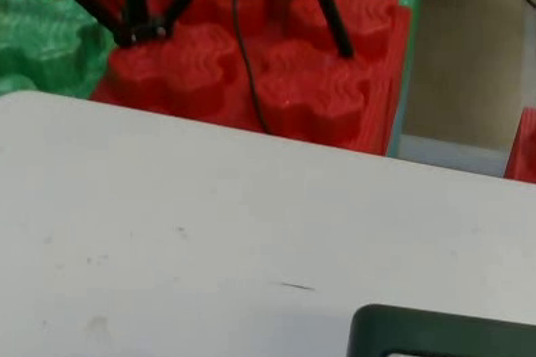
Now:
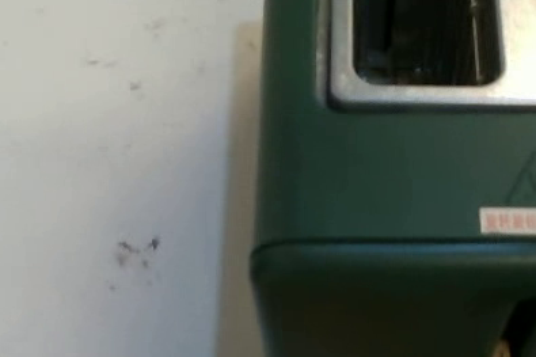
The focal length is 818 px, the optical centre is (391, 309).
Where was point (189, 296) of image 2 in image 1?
out of view
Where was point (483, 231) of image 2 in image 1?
out of view
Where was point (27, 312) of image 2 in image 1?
out of view
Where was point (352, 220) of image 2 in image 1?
out of view
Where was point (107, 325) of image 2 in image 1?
out of view
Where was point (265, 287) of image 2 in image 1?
out of view
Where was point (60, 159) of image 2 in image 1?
out of view
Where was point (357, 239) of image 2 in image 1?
out of view
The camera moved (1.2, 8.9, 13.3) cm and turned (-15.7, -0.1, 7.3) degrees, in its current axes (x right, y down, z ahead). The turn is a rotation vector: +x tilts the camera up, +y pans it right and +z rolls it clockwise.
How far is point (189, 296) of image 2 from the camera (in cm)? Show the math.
Match in image 1: out of view, so can't triangulate
Depth ≈ 33.7 cm
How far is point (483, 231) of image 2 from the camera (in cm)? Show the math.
Match in image 1: out of view, so can't triangulate
Depth ≈ 17.2 cm
